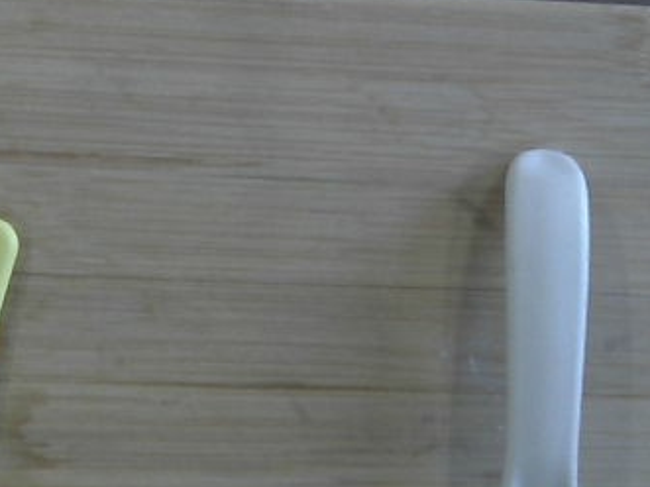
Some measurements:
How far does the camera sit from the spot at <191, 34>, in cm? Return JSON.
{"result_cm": 20.1}
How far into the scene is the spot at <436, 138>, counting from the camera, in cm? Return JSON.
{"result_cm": 20.2}
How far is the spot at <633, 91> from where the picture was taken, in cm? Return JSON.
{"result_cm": 20.1}
